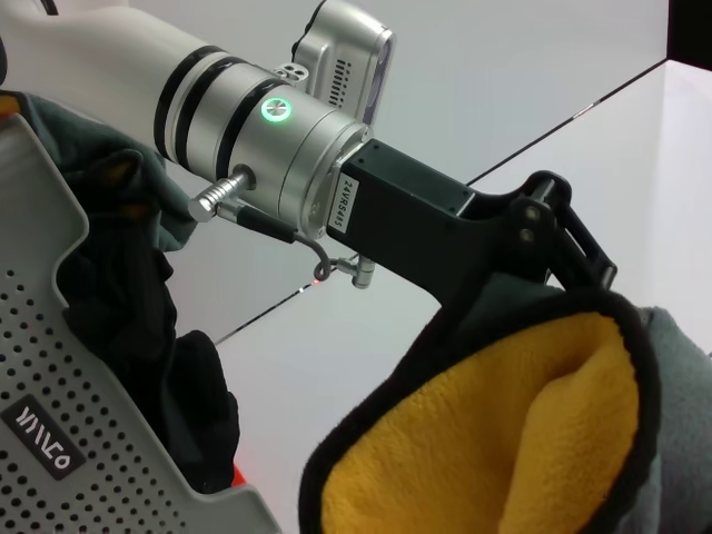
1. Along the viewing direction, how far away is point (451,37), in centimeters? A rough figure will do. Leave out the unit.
79
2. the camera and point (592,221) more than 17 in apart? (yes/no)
Yes
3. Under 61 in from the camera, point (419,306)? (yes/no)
Yes
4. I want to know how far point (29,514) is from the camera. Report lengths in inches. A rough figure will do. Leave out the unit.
17
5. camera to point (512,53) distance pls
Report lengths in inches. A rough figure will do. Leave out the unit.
33
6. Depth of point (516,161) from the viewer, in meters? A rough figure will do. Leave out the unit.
0.91
